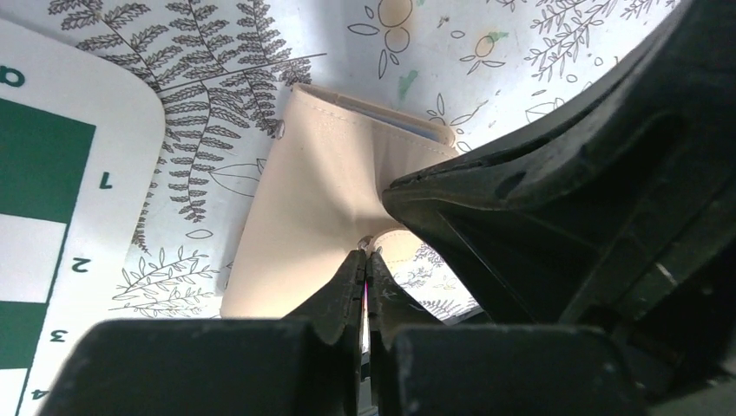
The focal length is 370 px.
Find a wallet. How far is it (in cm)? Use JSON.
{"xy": [351, 145], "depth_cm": 13.5}
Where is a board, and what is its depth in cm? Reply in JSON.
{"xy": [80, 110], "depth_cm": 10.7}
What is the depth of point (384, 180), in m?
0.146
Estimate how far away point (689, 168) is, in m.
0.042
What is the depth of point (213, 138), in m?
0.127
